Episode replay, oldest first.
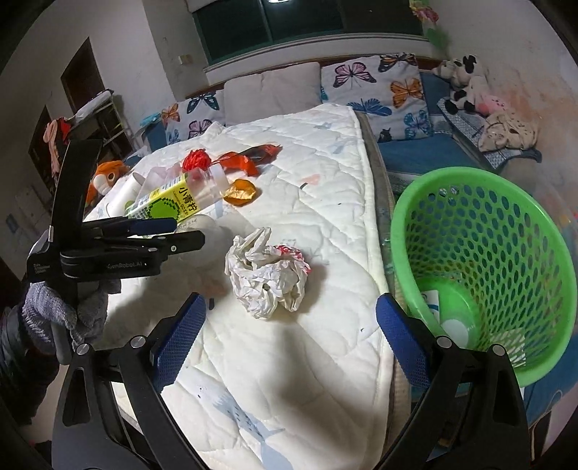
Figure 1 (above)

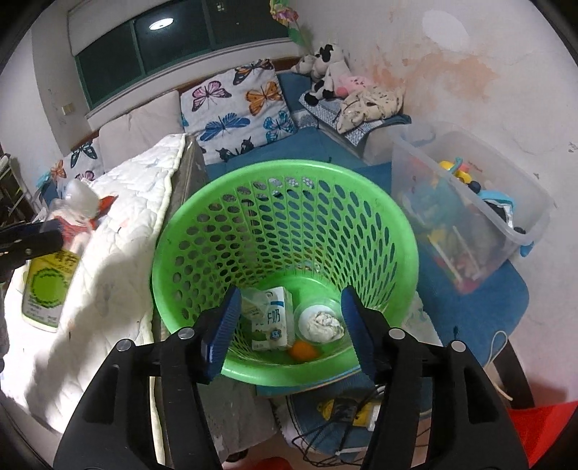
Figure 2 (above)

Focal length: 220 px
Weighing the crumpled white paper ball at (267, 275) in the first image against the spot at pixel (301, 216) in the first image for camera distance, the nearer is the crumpled white paper ball at (267, 275) in the first image.
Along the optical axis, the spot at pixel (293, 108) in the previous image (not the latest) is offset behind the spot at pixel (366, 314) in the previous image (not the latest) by 34.5 in.
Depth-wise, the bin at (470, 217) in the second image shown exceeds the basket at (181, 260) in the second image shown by 3.8 in.
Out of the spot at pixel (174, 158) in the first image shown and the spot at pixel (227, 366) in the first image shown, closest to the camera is the spot at pixel (227, 366) in the first image shown.
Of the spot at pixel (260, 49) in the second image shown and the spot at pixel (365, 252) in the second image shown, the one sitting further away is the spot at pixel (260, 49) in the second image shown.
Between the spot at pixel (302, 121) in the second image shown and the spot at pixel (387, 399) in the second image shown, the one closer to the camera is the spot at pixel (387, 399) in the second image shown.
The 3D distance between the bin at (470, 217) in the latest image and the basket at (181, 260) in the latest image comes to 19.2 in.
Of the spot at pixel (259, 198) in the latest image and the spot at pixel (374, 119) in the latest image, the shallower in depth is the spot at pixel (259, 198) in the latest image.
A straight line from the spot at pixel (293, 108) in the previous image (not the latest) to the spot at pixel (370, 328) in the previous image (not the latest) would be 44.7 in long.
